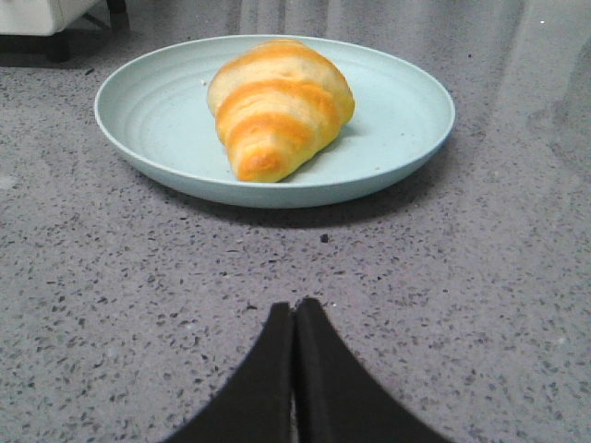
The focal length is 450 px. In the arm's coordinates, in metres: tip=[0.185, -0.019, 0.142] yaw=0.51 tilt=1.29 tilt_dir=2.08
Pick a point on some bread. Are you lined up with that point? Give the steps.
Bread: pixel (280, 101)
Where the gripper would land if it went straight down: (302, 412)
Offset right in the image: about -0.008 m
Offset up in the image: about 0.142 m
Image right, in the arm's axes = (cos(yaw), sin(yaw)) = (cos(0.51), sin(0.51)) = (0.873, 0.488)
Image up, in the arm's axes = (-sin(yaw), cos(yaw)) = (-0.488, 0.873)
Move = offset right * image right + offset up * image up = -0.008 * (0.873, 0.488) + 0.142 * (-0.488, 0.873) = (-0.076, 0.120) m
New position = tip + move = (0.185, -0.019) + (-0.076, 0.120) = (0.109, 0.101) m
Distance to move = sqrt((-0.076)^2 + 0.120^2) = 0.142 m
Lined up (within 0.02 m)? 0.142 >= 0.02, so no
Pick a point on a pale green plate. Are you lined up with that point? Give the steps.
Pale green plate: pixel (150, 105)
Where the gripper would land if it went straight down: (302, 412)
Offset right in the image: about -0.090 m
Offset up in the image: about 0.196 m
Image right, in the arm's axes = (cos(yaw), sin(yaw)) = (cos(0.51), sin(0.51)) = (0.873, 0.488)
Image up, in the arm's axes = (-sin(yaw), cos(yaw)) = (-0.488, 0.873)
Move = offset right * image right + offset up * image up = -0.090 * (0.873, 0.488) + 0.196 * (-0.488, 0.873) = (-0.174, 0.127) m
New position = tip + move = (0.185, -0.019) + (-0.174, 0.127) = (0.011, 0.108) m
Distance to move = sqrt((-0.174)^2 + 0.127^2) = 0.215 m
Lined up (within 0.02 m)? 0.215 >= 0.02, so no
